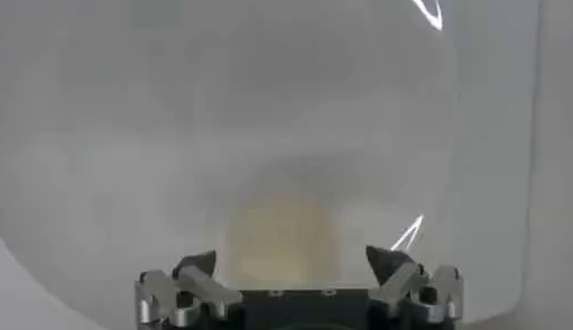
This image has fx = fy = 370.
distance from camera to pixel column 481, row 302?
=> About 33.8 centimetres from the camera.
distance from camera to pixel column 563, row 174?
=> About 32.2 centimetres from the camera.
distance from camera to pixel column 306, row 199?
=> About 26.3 centimetres from the camera.
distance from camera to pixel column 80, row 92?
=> About 20.5 centimetres from the camera.
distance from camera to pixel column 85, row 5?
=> About 20.1 centimetres from the camera.
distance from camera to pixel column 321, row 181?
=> About 26.6 centimetres from the camera.
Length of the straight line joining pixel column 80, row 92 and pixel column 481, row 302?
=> The distance is about 36.7 centimetres.
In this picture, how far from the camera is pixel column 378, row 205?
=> Looks like 28.6 centimetres.
